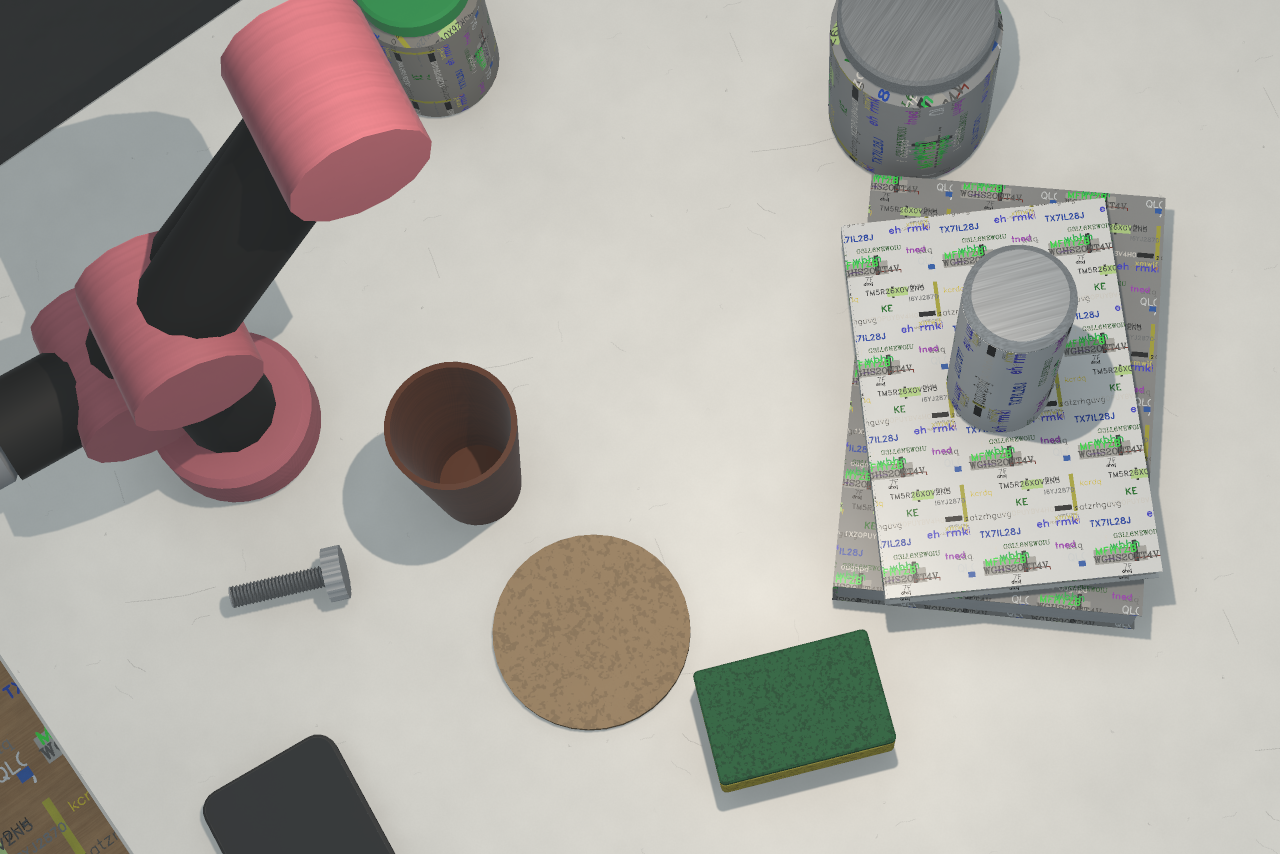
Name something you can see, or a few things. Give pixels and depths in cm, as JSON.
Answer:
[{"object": "can", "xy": [1010, 337], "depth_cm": 109.0}, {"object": "book", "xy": [972, 478], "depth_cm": 121.0}]

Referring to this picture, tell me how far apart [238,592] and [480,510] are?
0.136 m

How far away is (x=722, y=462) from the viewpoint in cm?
126.9

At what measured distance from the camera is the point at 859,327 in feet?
4.061

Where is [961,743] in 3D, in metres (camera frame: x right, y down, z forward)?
(0.164, 0.161, 1.216)

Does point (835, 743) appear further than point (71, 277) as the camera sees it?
No

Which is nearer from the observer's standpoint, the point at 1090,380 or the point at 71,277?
the point at 1090,380

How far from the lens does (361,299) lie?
1310mm

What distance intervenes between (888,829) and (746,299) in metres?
0.295

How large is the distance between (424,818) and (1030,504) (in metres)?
0.348

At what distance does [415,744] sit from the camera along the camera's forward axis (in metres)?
1.235

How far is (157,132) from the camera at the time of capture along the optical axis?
1.348m

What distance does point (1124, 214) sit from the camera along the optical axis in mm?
1261

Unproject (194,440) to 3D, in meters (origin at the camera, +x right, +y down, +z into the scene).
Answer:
(-0.232, 0.007, 1.245)

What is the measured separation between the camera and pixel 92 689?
1.255m

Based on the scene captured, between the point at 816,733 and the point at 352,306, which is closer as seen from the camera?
the point at 816,733

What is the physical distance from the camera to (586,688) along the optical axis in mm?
1234

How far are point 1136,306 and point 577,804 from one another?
38.9 centimetres
